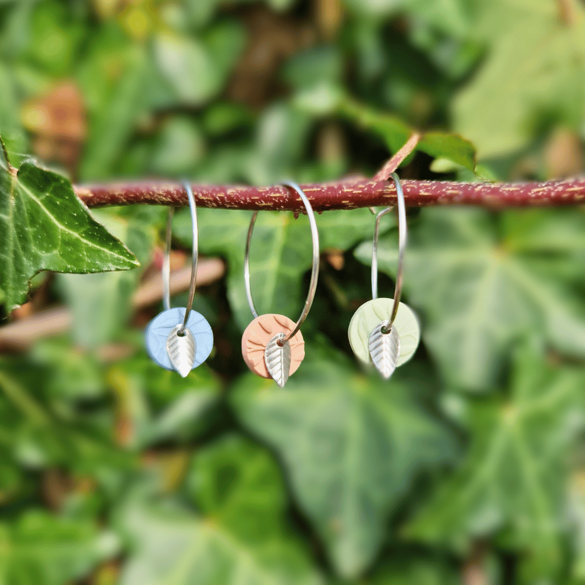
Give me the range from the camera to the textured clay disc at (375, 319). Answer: 14.5 cm.
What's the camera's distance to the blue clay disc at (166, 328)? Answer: 14.4 cm.
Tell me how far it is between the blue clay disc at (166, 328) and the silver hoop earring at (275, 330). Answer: 1.9 cm.
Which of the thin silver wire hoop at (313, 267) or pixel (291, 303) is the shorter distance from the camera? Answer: The thin silver wire hoop at (313, 267).
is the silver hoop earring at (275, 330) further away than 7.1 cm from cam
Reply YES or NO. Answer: YES.
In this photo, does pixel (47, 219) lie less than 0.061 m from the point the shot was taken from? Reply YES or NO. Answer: NO.
